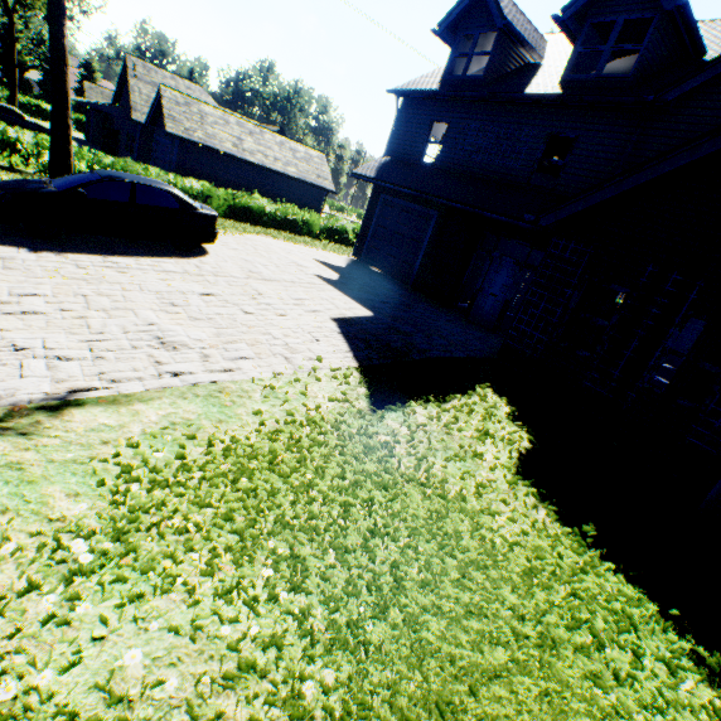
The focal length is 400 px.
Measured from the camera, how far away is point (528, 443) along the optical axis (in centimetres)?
613

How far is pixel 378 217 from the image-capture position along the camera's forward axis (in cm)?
1729

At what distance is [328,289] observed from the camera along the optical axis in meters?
11.2

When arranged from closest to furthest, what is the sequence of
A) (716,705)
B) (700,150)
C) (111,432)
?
(716,705)
(111,432)
(700,150)

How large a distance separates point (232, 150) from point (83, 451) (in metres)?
24.9

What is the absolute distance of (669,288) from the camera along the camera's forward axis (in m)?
7.43

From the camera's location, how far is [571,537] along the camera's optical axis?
14.9 ft

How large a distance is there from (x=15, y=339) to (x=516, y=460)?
710 cm

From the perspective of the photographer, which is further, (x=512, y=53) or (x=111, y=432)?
(x=512, y=53)

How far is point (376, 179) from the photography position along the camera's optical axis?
51.0 feet

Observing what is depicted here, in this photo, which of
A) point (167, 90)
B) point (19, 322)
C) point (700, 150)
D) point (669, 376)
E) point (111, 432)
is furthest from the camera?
point (167, 90)

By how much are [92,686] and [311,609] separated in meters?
1.43

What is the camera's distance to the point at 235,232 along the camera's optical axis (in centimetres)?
1450

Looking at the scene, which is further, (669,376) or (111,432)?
(669,376)

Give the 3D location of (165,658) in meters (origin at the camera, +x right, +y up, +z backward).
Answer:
(-1.25, -1.93, -2.70)

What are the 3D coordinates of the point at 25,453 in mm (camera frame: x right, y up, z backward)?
(-3144, -867, -3911)

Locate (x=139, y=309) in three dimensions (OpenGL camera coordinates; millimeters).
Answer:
(-3898, 912, -7216)

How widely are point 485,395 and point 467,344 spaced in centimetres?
337

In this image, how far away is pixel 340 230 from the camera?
89.6 ft

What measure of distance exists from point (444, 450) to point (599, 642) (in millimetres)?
2687

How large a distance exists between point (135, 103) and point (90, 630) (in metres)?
36.5

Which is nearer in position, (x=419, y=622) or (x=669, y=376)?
(x=419, y=622)

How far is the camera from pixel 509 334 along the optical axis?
9897 mm
